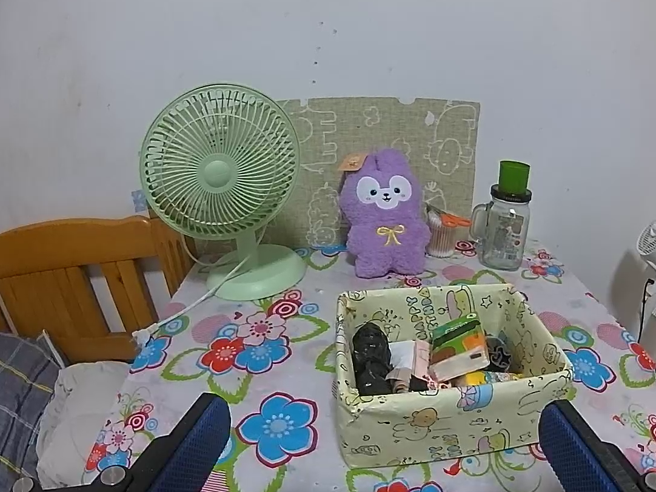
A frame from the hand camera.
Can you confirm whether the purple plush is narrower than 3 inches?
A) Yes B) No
B
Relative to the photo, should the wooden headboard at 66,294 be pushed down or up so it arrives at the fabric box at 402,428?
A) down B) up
A
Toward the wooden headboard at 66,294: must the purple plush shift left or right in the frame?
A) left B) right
A
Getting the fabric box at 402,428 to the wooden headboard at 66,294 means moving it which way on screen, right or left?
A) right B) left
B
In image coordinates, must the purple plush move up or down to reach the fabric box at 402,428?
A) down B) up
A
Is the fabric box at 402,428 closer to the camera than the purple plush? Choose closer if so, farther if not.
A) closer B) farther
A
